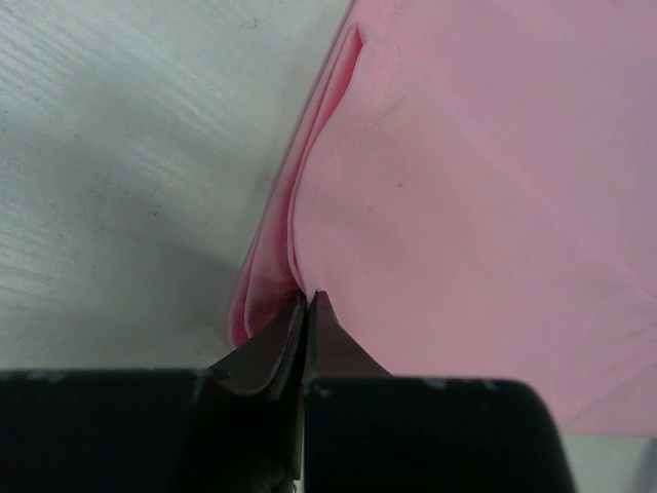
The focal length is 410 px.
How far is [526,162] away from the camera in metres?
0.200

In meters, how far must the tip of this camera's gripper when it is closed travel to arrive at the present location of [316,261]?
0.014

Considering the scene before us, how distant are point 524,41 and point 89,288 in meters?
0.201

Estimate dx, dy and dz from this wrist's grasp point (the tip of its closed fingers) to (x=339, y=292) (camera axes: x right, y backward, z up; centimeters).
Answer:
(1.0, -1.4, 0.1)

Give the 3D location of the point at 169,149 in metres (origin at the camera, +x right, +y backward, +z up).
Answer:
(-0.047, -0.121, 0.031)

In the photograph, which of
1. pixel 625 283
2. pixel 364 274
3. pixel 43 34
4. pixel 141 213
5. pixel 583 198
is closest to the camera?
pixel 43 34

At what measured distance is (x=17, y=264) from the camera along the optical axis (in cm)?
11.0

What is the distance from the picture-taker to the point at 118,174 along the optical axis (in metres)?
0.116

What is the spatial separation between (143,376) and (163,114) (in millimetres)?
104

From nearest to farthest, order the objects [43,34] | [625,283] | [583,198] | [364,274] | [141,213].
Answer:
[43,34]
[141,213]
[364,274]
[583,198]
[625,283]

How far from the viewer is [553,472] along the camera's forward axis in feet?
0.093

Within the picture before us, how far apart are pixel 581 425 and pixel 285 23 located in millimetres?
336

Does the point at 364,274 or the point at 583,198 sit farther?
the point at 583,198

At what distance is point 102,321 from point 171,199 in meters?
0.044

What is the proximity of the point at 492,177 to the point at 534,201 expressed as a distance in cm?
3.8

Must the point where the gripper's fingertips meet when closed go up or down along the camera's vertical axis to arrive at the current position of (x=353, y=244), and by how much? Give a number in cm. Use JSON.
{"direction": "up", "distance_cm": 2.0}

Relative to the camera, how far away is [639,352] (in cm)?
30.5

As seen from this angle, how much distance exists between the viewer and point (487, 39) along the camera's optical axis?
0.558ft

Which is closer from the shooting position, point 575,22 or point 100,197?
point 100,197

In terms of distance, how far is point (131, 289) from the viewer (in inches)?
4.97

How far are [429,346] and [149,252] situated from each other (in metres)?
0.137

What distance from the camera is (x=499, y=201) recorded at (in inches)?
7.70

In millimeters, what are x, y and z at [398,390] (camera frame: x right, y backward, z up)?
(6, -32, -11)

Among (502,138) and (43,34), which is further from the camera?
(502,138)

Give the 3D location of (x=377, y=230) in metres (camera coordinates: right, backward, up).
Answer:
(0.021, -0.165, 0.008)

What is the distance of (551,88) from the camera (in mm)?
197

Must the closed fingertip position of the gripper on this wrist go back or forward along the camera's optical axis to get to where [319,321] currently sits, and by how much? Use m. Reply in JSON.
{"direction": "back", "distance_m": 0.042}
